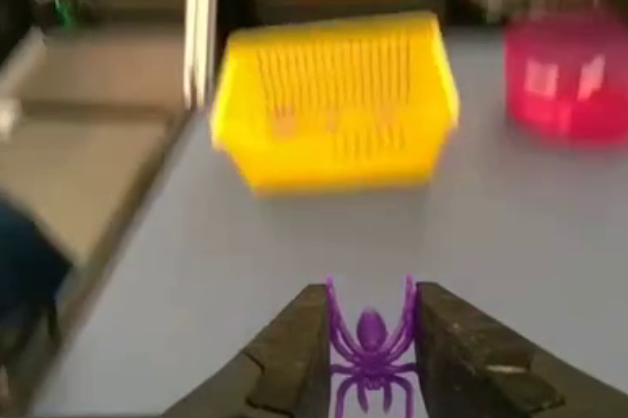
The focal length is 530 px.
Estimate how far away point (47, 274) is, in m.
0.325
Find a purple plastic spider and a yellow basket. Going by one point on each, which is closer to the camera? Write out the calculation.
Purple plastic spider: pixel (373, 352), depth: about 10.0 cm
Yellow basket: pixel (337, 100), depth: about 41.6 cm
Compare the depths: 10.0 < 41.6
Closer: purple plastic spider
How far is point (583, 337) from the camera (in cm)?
27.6
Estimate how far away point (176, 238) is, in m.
0.360
